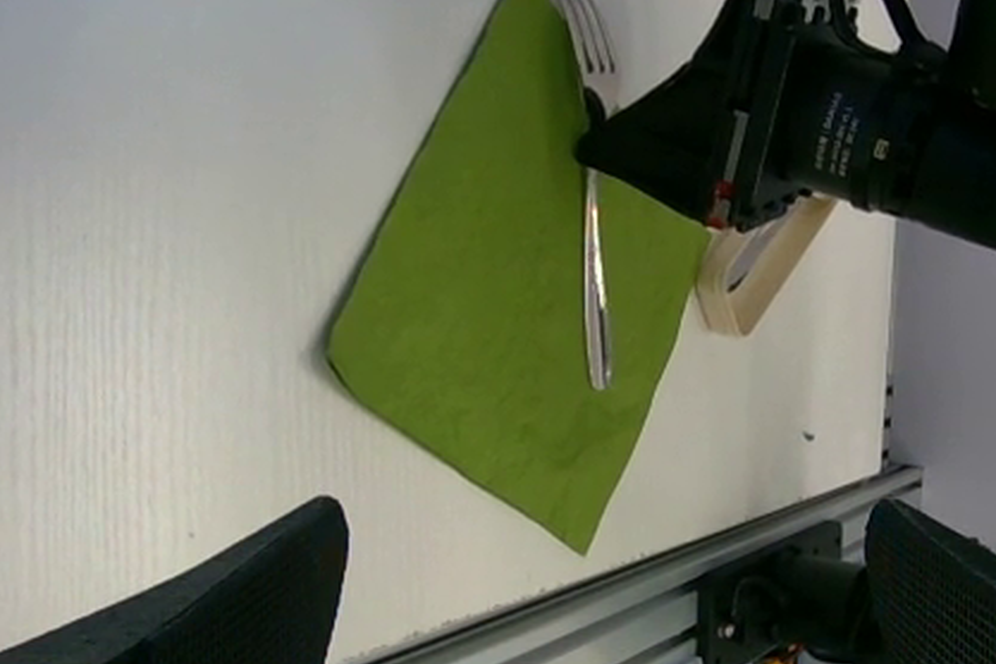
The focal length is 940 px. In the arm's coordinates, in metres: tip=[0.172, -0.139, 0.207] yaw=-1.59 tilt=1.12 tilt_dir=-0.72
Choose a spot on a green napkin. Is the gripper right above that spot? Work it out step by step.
Green napkin: at (459, 328)
Where the gripper would land: (47, 409)
Gap right in the picture ≈ 0.161 m
Gap up in the picture ≈ 0.017 m
Picture right, in the arm's axes = (cos(yaw), sin(yaw)) = (cos(-1.59), sin(-1.59)) = (-0.019, -1.000)
Picture up, in the arm's axes = (-sin(yaw), cos(yaw)) = (1.000, -0.019)
Move = gap right * picture right + gap up * picture up = 0.161 * (-0.019, -1.000) + 0.017 * (1.000, -0.019) = (0.014, -0.161) m
Target = tip + move = (0.172, -0.139) + (0.014, -0.161) = (0.186, -0.300) m
Length of the move = sqrt(0.014^2 + (-0.161)^2) = 0.162 m
Lined up (within 0.02 m)? 0.162 >= 0.02, so no
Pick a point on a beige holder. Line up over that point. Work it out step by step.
Beige holder: at (746, 268)
Where the gripper would land: (47, 409)
Gap right in the picture ≈ 0.400 m
Gap up in the picture ≈ 0.045 m
Picture right, in the arm's axes = (cos(yaw), sin(yaw)) = (cos(-1.59), sin(-1.59)) = (-0.019, -1.000)
Picture up, in the arm's axes = (-sin(yaw), cos(yaw)) = (1.000, -0.019)
Move = gap right * picture right + gap up * picture up = 0.400 * (-0.019, -1.000) + 0.045 * (1.000, -0.019) = (0.037, -0.401) m
Target = tip + move = (0.172, -0.139) + (0.037, -0.401) = (0.209, -0.540) m
Length of the move = sqrt(0.037^2 + (-0.401)^2) = 0.403 m
Already lined up (within 0.02 m)? 0.403 >= 0.02, so no
